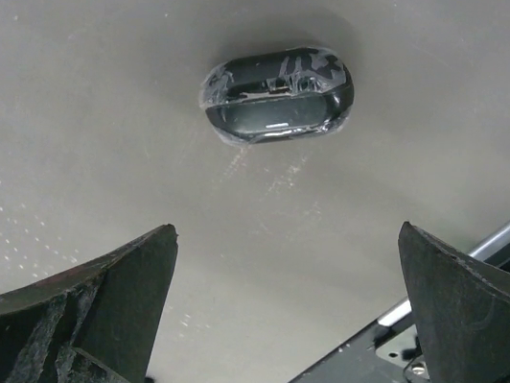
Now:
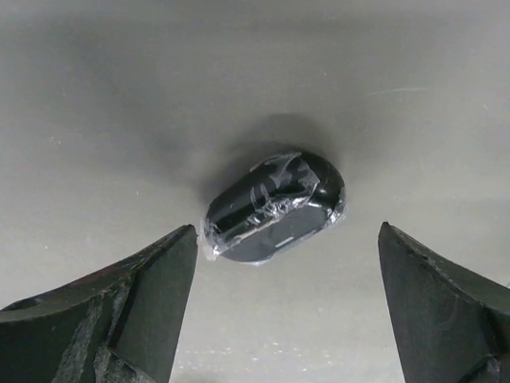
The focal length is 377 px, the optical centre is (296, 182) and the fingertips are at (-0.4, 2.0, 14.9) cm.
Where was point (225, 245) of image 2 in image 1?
[226, 98]
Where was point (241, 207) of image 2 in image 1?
[267, 68]
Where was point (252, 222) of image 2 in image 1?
[269, 85]
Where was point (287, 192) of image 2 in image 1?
[317, 73]
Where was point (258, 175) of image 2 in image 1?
[296, 51]
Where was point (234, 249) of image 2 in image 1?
[230, 107]
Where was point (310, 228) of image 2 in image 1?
[306, 124]
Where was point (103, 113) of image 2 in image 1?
out of view
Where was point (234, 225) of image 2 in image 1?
[250, 80]
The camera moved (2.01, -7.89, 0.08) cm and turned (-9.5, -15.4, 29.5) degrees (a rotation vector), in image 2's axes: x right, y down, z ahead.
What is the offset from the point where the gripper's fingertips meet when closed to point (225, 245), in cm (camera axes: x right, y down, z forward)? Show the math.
Match in image 1: (226, 98)
Lens distortion: small
Corrected for the turn = (226, 98) rotated by (9.5, 15.4, -29.5) degrees = (274, 57)
Shift in y = 57 - 245 = -188 px
Pixels from centre = 57 - 182 = -125 px
Depth = (focal length · move down - pixels from centre · move ahead) / shift = (377 · (-7.89) - (-125) · 0.08) / (-188) = (-2974.53 - (-10)) / (-188) = -2964.53 / (-188) = 15.8 cm
Right of the camera = (x - centre x) · depth / focal length = (225 - 296) · 15.8 / 377 = -3.0 cm
Down from the camera = (y - centre y) · depth / focal length = (245 - 182) · 15.8 / 377 = 2.6 cm
From the fingertips = (right, down, depth) - fingertips = (-3.0, 2.6, 15.8) - (-0.4, 2.0, 14.9) = (-2.6, 0.6, 0.9) cm
Between the fingers? maybe
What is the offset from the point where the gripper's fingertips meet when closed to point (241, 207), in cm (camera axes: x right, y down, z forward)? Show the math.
Match in image 1: (267, 68)
Lens distortion: small
Corrected for the turn = (267, 68) rotated by (9.5, 15.4, -29.5) degrees = (294, 4)
Shift in y = 4 - 207 = -203 px
Pixels from centre = 4 - 182 = -178 px
Depth = (focal length · move down - pixels from centre · move ahead) / shift = (377 · (-7.89) - (-178) · 0.08) / (-203) = (-2974.53 - (-14.24)) / (-203) = -2960.29 / (-203) = 14.6 cm
Right of the camera = (x - centre x) · depth / focal length = (241 - 296) · 14.6 / 377 = -2.1 cm
Down from the camera = (y - centre y) · depth / focal length = (207 - 182) · 14.6 / 377 = 1.0 cm
From the fingertips = (right, down, depth) - fingertips = (-2.1, 1.0, 14.6) - (-0.4, 2.0, 14.9) = (-1.7, -1.0, -0.3) cm
Between the fingers? maybe
